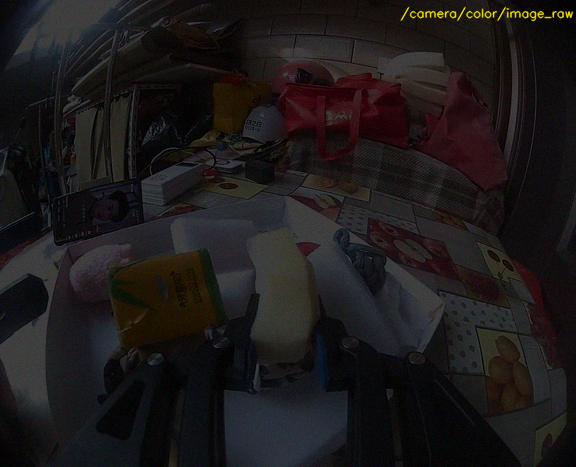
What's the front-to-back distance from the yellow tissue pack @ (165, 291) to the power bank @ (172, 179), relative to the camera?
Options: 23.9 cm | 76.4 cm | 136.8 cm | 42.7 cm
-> 23.9 cm
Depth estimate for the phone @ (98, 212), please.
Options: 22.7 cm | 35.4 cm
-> 22.7 cm
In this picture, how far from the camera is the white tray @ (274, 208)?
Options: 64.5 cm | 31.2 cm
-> 31.2 cm
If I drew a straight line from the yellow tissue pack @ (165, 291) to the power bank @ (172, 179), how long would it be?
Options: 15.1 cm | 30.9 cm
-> 30.9 cm
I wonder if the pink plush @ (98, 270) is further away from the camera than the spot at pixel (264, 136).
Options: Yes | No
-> No
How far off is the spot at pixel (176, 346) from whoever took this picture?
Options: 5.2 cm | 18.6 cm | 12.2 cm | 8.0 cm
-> 12.2 cm
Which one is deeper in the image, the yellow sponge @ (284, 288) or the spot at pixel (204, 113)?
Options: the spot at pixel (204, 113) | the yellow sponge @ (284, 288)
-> the spot at pixel (204, 113)
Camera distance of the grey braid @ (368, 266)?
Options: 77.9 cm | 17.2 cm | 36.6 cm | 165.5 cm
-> 17.2 cm
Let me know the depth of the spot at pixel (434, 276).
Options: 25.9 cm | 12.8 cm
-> 25.9 cm
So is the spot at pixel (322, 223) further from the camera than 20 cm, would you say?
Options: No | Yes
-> Yes
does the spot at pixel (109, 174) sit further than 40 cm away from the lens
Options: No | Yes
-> Yes
